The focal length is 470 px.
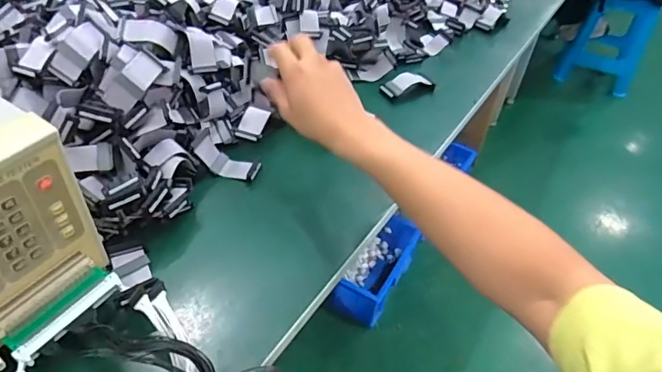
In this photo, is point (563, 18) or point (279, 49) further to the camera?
point (563, 18)

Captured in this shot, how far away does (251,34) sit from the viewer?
0.803 m

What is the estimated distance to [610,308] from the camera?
332mm

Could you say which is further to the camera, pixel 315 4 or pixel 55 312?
pixel 315 4

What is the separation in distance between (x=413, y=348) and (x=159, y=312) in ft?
3.215

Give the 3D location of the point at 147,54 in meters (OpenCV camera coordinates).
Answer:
(-0.223, -0.160, 0.578)

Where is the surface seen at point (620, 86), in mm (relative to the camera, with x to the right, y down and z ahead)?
(1398, -482, 2290)

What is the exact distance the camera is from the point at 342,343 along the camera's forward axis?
128.5 centimetres

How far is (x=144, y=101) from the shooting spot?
1.880 ft

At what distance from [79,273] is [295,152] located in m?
0.309

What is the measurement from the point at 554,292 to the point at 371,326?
3.147 ft

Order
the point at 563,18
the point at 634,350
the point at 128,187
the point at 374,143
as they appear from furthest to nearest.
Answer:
1. the point at 563,18
2. the point at 128,187
3. the point at 374,143
4. the point at 634,350

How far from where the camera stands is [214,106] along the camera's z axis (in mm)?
630

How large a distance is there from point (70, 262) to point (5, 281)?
0.183 feet

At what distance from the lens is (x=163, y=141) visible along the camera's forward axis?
1.939 feet

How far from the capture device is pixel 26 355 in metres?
0.392

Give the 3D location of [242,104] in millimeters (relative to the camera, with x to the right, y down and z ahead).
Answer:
(-133, -122, 714)

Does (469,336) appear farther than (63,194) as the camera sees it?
Yes

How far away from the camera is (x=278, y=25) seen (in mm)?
835

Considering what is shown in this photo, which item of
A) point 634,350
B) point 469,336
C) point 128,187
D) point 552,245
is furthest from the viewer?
point 469,336

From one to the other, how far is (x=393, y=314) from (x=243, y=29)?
0.858 m

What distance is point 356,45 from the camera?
0.810 metres

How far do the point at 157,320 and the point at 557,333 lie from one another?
328mm
